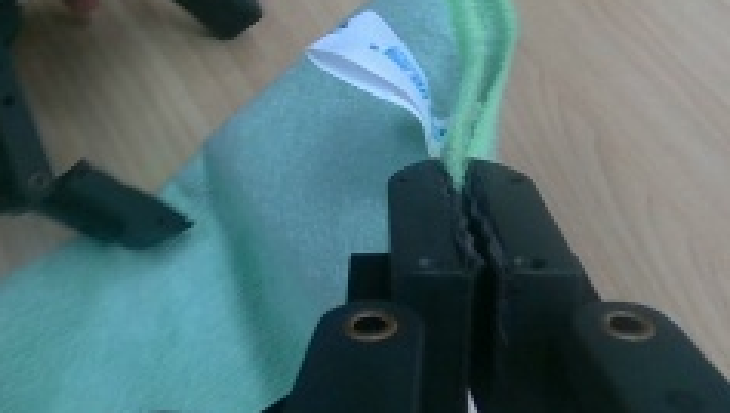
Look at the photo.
Could you estimate how far the spot at pixel column 611, row 254 is from the camera? Answer in a sentence.
Relative to the camera, the spot at pixel column 611, row 254 sits at a depth of 0.230 m.
So how far away from us is the spot at pixel column 7, row 405 in this picture? Answer in a sentence.
The depth of the spot at pixel column 7, row 405 is 0.201 m.
whats closer to the camera the spot at pixel column 716, row 53 or the spot at pixel column 10, row 180
Answer in a sentence.
Of the spot at pixel column 10, row 180 and the spot at pixel column 716, row 53, the one nearer the lens is the spot at pixel column 10, row 180.
